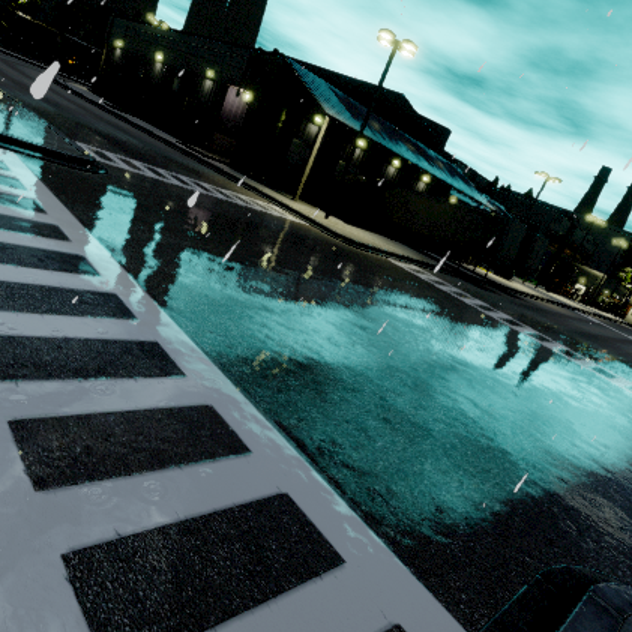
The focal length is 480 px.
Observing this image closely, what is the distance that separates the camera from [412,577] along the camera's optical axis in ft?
12.9

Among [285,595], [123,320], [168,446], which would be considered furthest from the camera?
[123,320]

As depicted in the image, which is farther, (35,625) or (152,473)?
(152,473)

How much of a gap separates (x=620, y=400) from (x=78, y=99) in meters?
42.7

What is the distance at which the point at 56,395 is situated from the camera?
443 centimetres

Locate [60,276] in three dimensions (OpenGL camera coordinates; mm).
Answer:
(-3496, 528, -6849)

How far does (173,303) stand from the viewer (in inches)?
296

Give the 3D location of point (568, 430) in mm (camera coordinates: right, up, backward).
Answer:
(5151, -2331, -9454)

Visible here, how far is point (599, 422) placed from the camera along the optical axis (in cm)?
1098

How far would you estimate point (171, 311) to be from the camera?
723cm

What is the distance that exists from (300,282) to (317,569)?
29.2 feet

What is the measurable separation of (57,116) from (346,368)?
2288cm

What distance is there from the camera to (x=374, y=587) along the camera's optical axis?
12.1 ft

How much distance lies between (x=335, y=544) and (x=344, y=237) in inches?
797

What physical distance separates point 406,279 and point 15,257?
15.4 metres

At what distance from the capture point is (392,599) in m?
3.64

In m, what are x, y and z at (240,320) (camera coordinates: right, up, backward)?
(-1.21, -0.08, -8.00)

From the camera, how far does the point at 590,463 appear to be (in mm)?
8173

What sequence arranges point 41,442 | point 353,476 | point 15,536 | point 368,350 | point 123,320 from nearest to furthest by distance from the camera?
point 15,536 < point 41,442 < point 353,476 < point 123,320 < point 368,350

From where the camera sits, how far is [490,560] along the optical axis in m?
4.54

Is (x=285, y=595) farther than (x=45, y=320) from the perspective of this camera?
No

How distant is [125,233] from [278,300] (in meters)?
3.40

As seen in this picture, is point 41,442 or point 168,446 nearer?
point 41,442
